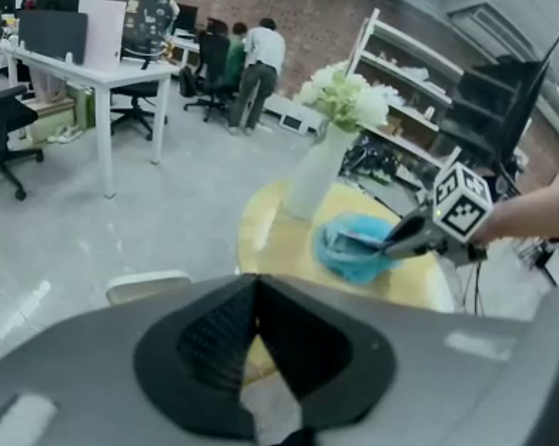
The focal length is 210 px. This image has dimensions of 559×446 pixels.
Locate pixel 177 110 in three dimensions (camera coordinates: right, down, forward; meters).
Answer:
(-1.248, -1.341, 2.181)

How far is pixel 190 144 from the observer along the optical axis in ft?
5.942

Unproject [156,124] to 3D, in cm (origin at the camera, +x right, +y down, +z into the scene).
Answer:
(-84.9, -64.6, 121.3)

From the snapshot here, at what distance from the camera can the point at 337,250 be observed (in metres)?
0.449

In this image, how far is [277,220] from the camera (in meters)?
0.501

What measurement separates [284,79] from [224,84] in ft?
4.356

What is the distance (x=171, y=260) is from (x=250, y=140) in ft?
5.746

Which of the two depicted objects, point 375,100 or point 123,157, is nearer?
point 375,100

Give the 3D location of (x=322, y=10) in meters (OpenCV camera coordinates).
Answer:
(0.769, -3.034, 2.170)

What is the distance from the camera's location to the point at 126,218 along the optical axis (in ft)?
3.475

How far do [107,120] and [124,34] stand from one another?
17.90 inches

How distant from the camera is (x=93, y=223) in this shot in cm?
94.1

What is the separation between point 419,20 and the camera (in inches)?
80.74

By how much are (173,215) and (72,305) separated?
0.727 meters

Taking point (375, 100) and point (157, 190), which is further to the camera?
point (157, 190)

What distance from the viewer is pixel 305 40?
8.158 ft

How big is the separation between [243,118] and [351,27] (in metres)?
2.238

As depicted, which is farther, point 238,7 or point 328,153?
point 238,7

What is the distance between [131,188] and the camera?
1.200 m

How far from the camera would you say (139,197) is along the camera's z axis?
118.9cm

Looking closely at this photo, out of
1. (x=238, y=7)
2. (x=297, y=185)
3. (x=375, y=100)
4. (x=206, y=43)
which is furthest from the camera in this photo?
(x=238, y=7)

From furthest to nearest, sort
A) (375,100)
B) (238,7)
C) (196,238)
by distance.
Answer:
(238,7)
(196,238)
(375,100)

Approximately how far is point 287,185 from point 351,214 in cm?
19.1
